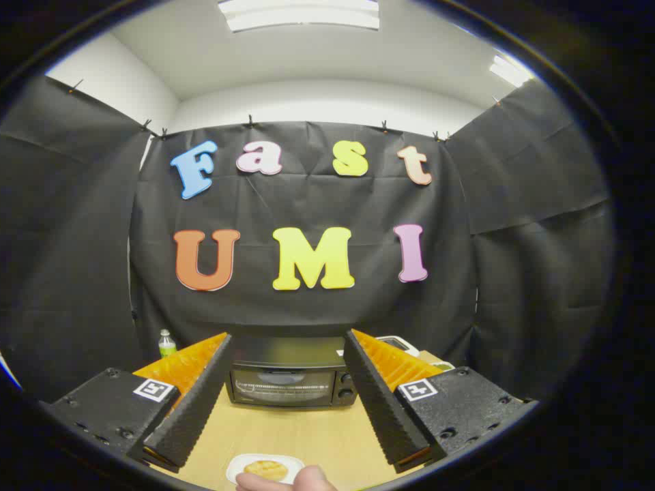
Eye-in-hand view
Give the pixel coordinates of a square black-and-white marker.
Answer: 153,390
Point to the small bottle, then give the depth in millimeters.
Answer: 167,343, 501 millimeters
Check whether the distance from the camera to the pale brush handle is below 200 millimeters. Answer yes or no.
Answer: not in this picture
